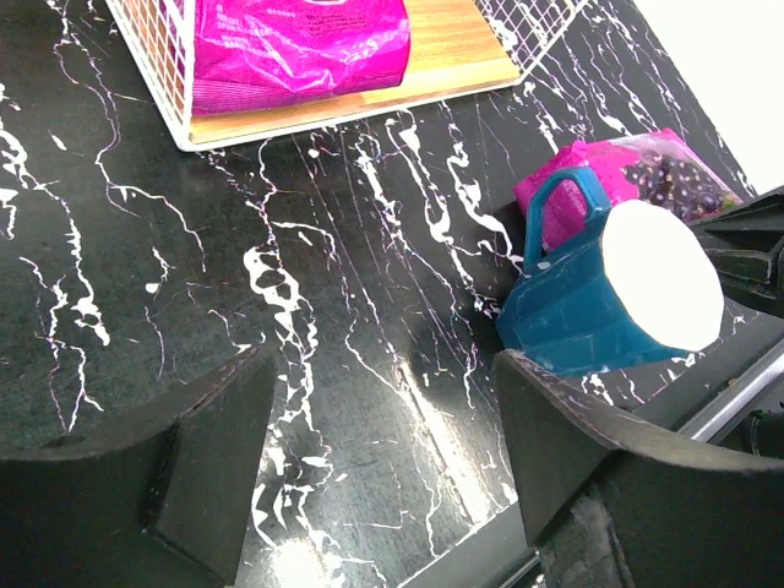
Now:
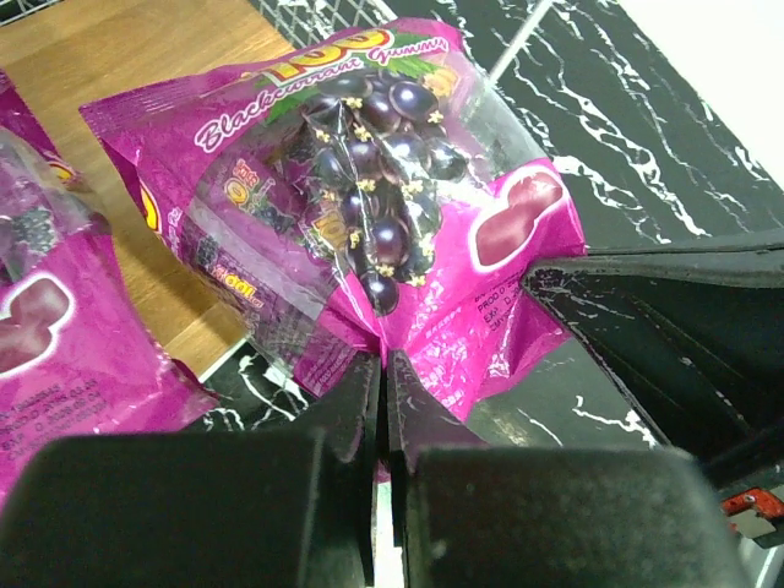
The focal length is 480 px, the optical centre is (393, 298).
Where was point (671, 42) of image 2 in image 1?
[702, 92]
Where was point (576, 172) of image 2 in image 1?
[619, 129]
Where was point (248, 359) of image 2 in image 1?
[392, 120]
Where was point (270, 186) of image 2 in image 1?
out of view
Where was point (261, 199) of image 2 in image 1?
out of view
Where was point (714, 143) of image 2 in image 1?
[721, 161]
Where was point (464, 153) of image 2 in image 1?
out of view
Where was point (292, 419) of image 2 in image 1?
on the gripper
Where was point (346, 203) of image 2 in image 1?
out of view
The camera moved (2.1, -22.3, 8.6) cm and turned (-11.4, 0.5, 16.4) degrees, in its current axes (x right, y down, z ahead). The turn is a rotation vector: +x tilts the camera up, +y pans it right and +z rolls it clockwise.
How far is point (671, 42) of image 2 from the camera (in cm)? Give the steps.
In image 1: (702, 92)
Lens distortion: small
Without the rotation = (702, 92) rotated by (11.4, -0.5, -16.4) degrees = (643, -125)
Disparity in y = -125 - 42 = -167 px
Pixels from centre = -125 - 298 = -423 px
Depth = (focal length · move down - pixels from centre · move ahead) / disparity = (480 · (-22.3) - (-423) · 8.6) / (-167) = (-10704 - (-3637.8)) / (-167) = -7066.2 / (-167) = 42.3 cm
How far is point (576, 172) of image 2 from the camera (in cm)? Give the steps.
In image 1: (619, 129)
Lens distortion: small
Without the rotation = (619, 129) rotated by (11.4, -0.5, -16.4) degrees = (561, -52)
Disparity in y = -52 - 172 = -224 px
Pixels from centre = -52 - 298 = -350 px
Depth = (focal length · move down - pixels from centre · move ahead) / disparity = (480 · (-22.3) - (-350) · 8.6) / (-224) = (-10704 - (-3010)) / (-224) = -7694 / (-224) = 34.3 cm
